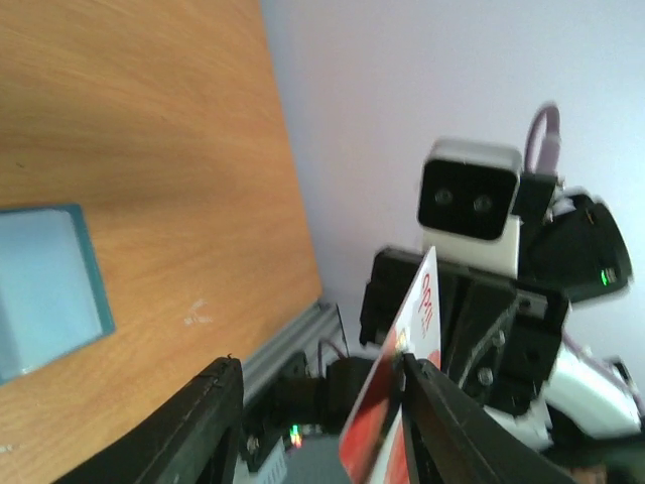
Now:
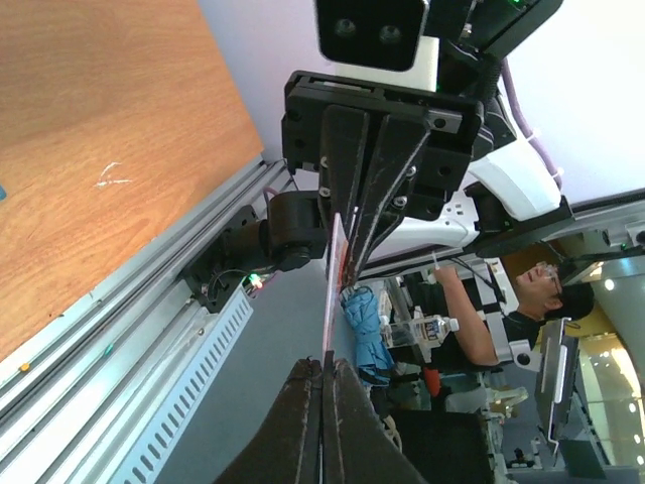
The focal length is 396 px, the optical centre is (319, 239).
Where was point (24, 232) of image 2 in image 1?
[115, 367]
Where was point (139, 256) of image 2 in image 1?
hidden
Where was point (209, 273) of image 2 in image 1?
[257, 425]
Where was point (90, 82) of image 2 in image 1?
[201, 225]
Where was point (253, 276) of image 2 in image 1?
[294, 429]
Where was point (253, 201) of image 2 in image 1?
[305, 346]
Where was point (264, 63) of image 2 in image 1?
[338, 216]
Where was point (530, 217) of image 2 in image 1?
[607, 437]
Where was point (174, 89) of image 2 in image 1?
[262, 233]
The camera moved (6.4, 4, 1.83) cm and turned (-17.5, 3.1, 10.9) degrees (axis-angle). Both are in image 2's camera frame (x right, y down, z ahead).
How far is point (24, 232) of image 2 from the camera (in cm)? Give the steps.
Match in image 1: (115, 367)
Lens distortion: small
Without the rotation = (115, 367) rotated by (17.5, -3.1, -10.9) degrees = (117, 281)
Disparity in x = 117 - 24 = 93 px
Pixels from centre = 117 - 319 = -202 px
Depth = (focal length × move right - pixels from centre × move ahead) / disparity = (396 × 6.4 - (-202) × 1.83) / 93 = (2534.4 - (-369.66)) / 93 = 2904.06 / 93 = 31.2 cm
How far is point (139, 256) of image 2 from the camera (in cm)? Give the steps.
Match in image 1: hidden, so can't triangulate
Depth ≈ 40.4 cm
